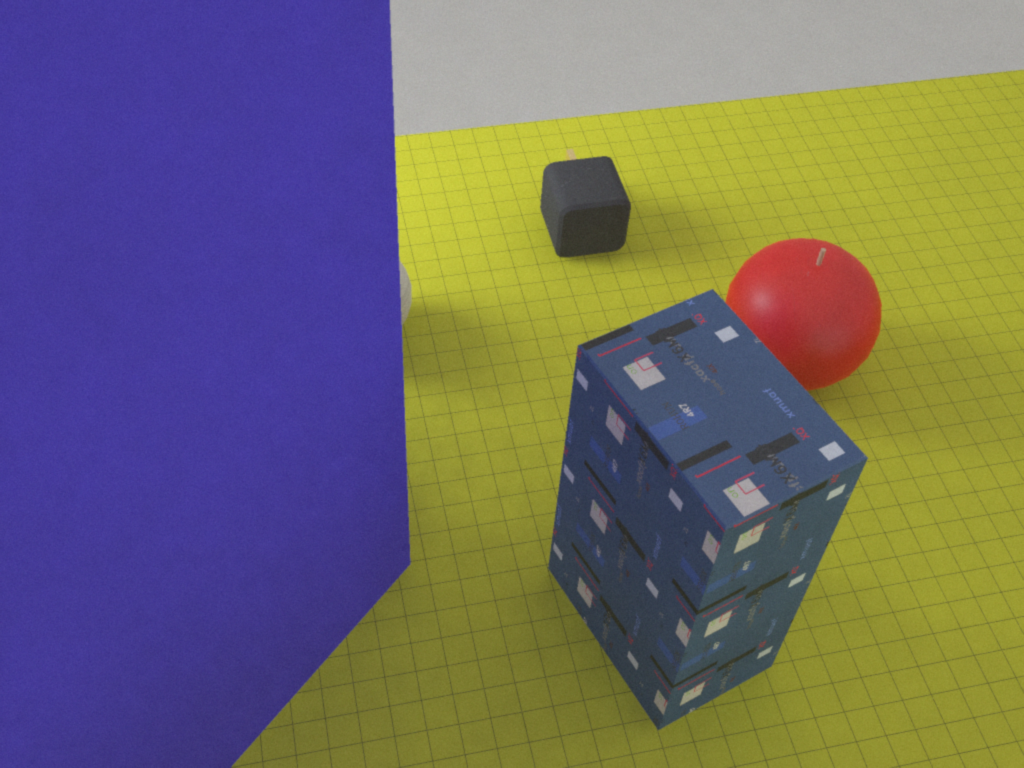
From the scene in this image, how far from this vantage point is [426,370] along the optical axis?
65.9 centimetres

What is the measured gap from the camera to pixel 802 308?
0.607m

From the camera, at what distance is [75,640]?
14.45 inches

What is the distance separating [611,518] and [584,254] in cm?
26.0

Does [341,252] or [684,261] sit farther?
[684,261]

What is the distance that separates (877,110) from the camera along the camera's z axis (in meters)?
0.820

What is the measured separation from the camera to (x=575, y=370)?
1.536 feet

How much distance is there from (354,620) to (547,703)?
0.311ft

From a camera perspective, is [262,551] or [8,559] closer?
[8,559]

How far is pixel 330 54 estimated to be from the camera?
0.333 meters

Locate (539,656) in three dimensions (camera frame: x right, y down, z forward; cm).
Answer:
(1.2, 12.4, 55.5)

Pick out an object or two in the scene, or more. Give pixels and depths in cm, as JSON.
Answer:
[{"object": "box", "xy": [693, 501], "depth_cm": 42.1}]

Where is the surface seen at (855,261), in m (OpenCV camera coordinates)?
(0.177, -0.063, 0.628)

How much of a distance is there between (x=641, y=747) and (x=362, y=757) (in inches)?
4.74

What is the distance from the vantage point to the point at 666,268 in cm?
71.6

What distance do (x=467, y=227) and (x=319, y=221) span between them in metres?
0.365

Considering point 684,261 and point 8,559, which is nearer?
point 8,559

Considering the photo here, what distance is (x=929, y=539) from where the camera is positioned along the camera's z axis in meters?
0.605
